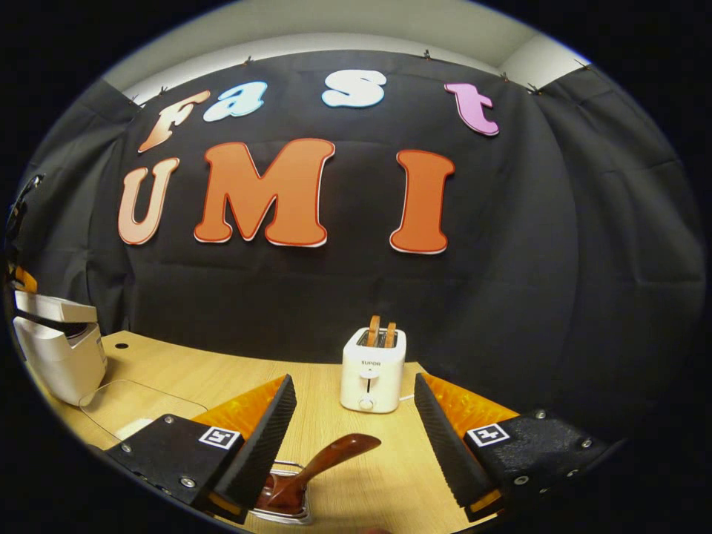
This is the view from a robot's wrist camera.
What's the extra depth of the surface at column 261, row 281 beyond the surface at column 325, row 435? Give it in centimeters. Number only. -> 25.1
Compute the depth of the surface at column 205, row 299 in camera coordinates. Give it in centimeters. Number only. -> 57.3
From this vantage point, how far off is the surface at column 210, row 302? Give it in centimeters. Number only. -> 57.6
